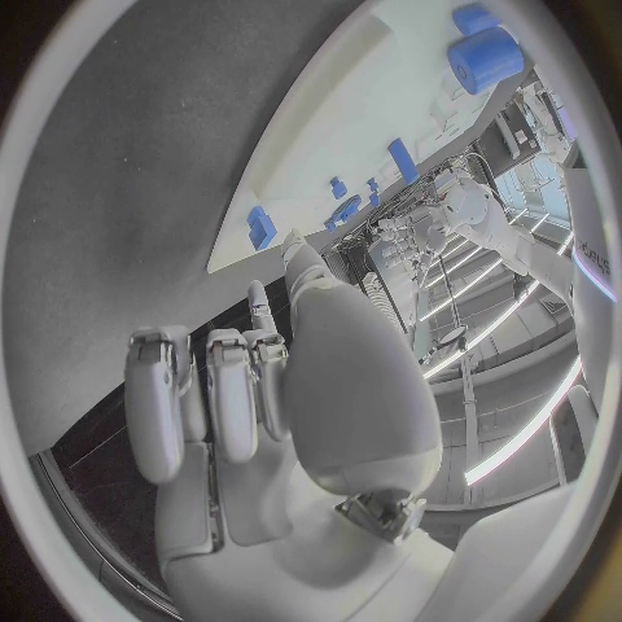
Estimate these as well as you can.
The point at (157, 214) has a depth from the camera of 7.7 centimeters.
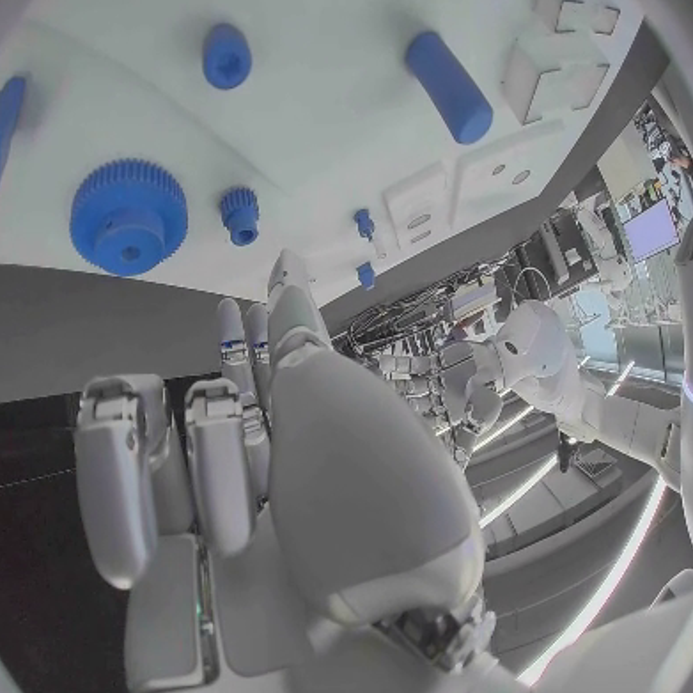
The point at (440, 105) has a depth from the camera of 6.7 centimeters.
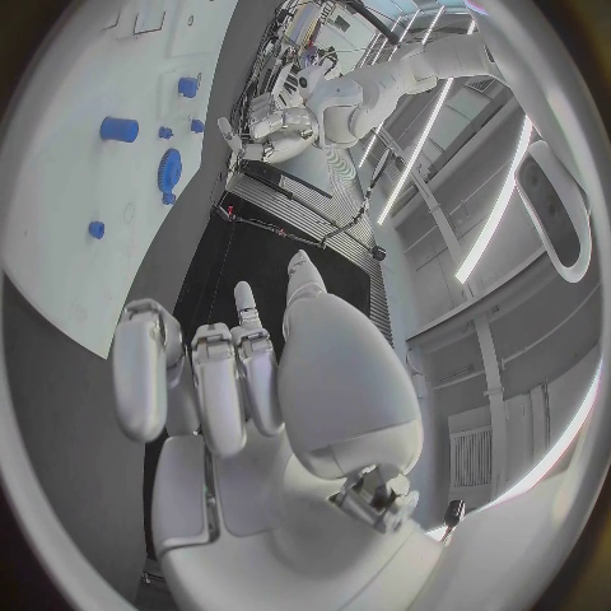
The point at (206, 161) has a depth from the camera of 37.6 centimeters.
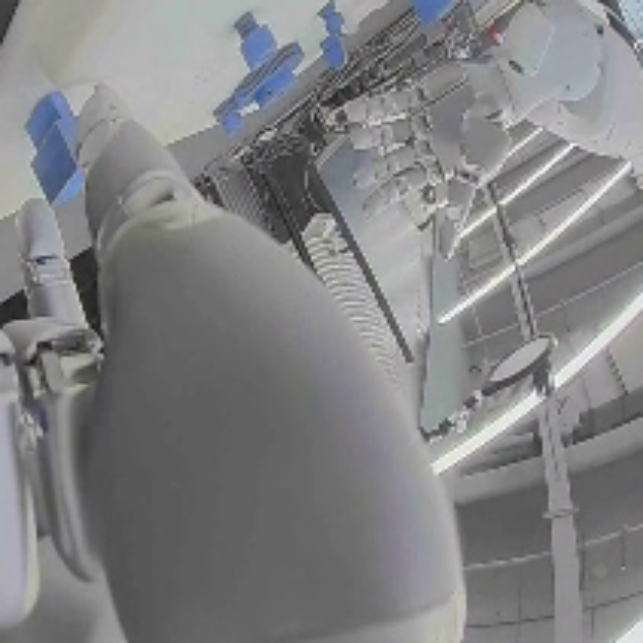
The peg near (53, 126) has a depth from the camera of 10.1 centimeters.
